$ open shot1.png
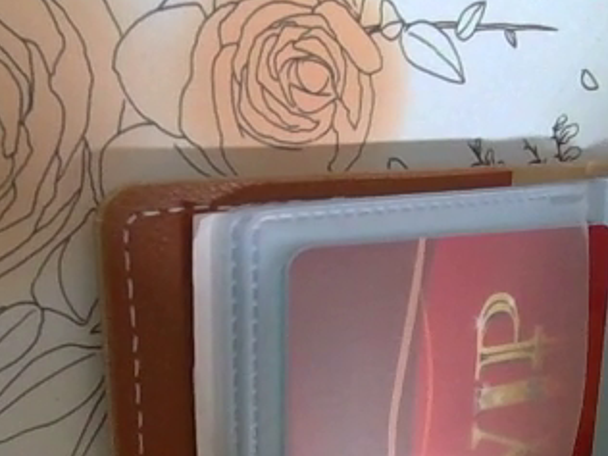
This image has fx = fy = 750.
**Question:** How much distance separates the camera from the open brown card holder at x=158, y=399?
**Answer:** 82 millimetres.

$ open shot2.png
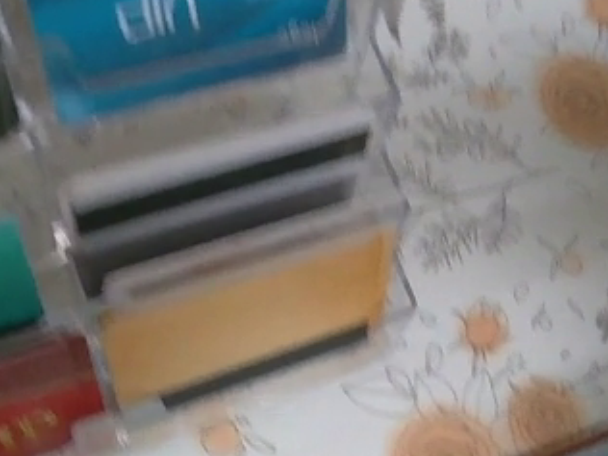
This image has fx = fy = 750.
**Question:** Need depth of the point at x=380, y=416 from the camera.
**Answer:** 252 millimetres.

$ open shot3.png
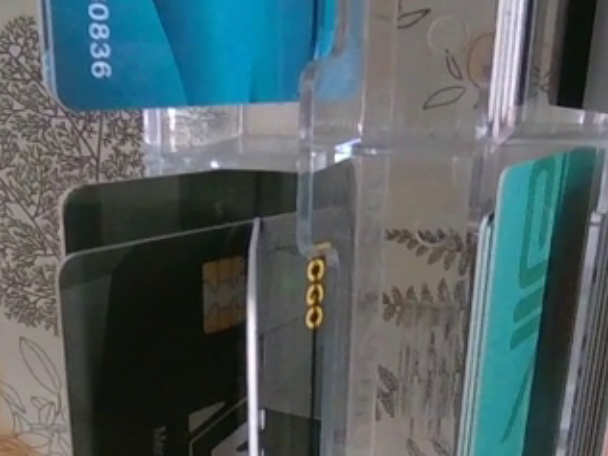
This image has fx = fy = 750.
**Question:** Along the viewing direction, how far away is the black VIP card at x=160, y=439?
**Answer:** 105 millimetres.

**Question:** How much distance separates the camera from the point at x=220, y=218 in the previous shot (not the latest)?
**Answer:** 206 millimetres.

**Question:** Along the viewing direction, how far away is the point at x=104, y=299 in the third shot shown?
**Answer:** 95 millimetres.

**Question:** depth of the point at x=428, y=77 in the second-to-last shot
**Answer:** 322 millimetres.

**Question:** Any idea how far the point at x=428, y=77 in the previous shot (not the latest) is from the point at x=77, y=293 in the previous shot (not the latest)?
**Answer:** 187 millimetres.

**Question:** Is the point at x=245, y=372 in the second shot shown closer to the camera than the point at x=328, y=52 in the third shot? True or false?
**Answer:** False.

